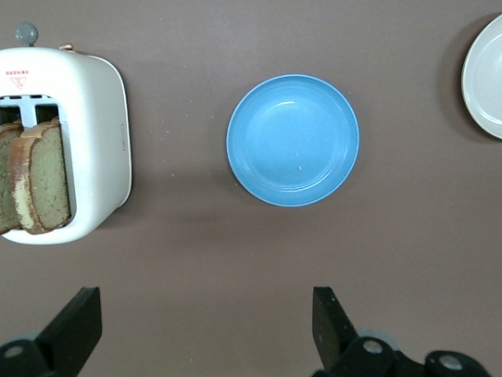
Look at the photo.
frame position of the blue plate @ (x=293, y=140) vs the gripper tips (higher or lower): Higher
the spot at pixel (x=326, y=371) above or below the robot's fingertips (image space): Below
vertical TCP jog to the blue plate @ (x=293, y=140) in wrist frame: Up by 5.6 cm
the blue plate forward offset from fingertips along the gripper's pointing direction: 39.4 cm
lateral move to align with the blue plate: Right by 10.5 cm
